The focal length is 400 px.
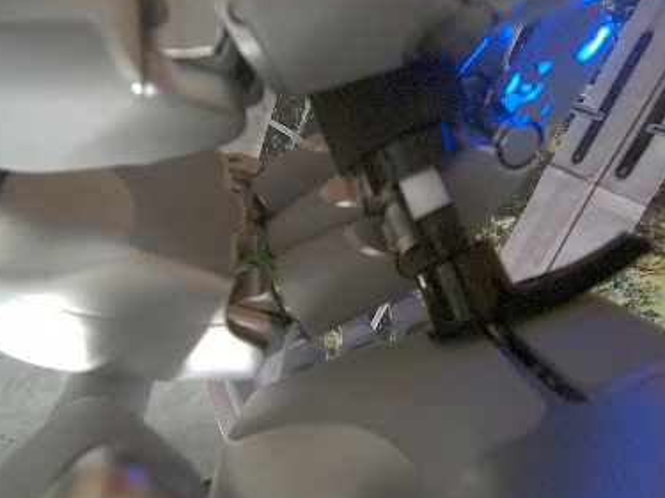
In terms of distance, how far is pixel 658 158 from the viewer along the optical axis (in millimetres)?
358

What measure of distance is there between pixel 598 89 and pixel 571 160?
72 mm

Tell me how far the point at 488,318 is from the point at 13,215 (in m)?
0.10

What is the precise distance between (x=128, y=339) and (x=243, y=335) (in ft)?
0.08

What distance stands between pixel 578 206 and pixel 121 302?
43.9 cm

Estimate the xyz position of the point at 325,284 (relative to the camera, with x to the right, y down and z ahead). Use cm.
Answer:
(-0.2, 0.8, 9.8)

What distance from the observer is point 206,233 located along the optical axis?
10.3 centimetres

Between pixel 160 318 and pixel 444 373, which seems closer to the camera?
pixel 444 373

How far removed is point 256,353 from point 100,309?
0.120ft

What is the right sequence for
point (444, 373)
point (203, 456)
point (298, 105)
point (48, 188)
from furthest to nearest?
point (203, 456) → point (298, 105) → point (48, 188) → point (444, 373)

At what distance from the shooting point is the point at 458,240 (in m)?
0.07

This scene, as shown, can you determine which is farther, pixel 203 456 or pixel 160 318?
pixel 203 456

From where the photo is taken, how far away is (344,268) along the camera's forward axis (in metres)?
0.10

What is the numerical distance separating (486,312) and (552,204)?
41.7cm

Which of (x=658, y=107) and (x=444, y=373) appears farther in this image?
(x=658, y=107)

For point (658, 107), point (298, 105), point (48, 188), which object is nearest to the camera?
point (48, 188)

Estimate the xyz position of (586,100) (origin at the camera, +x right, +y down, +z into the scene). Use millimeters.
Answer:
(271, -146, 415)

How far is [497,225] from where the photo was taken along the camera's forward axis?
46.9 centimetres

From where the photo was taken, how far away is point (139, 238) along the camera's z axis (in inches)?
3.62

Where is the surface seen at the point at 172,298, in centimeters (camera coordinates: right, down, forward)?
(-3.6, 1.0, 9.2)

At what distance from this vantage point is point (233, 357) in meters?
0.10

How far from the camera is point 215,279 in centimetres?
9.6

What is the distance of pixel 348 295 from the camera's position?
98mm
